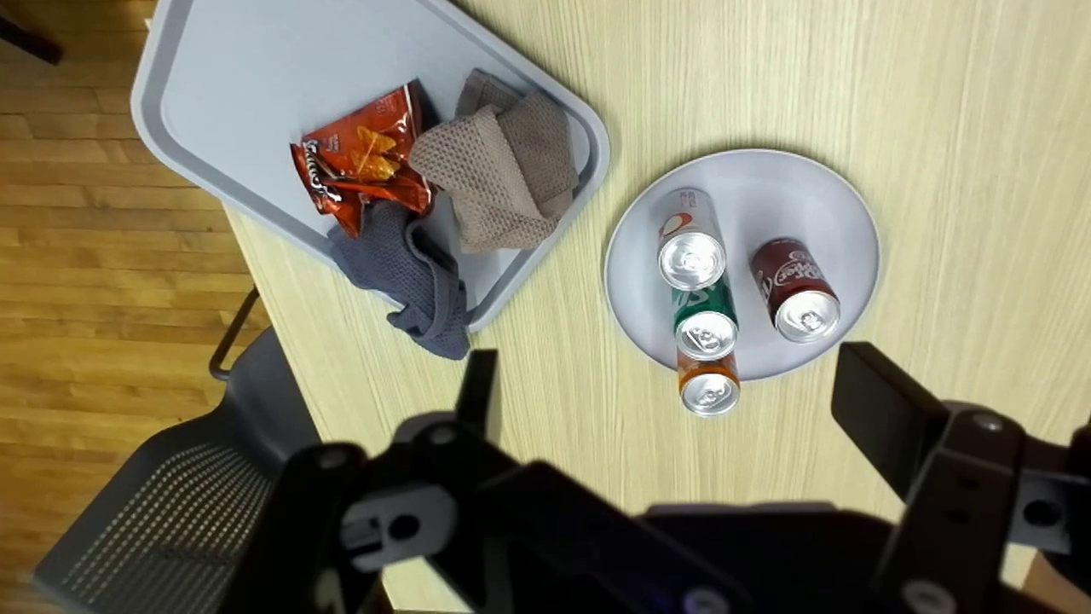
Q: Width across the brown cloth at (494, 156), please.
A: approximately 127 millimeters
Q: Say which is more distant from the camera: the grey tray at (259, 66) or the brown cloth at (494, 156).
A: the grey tray
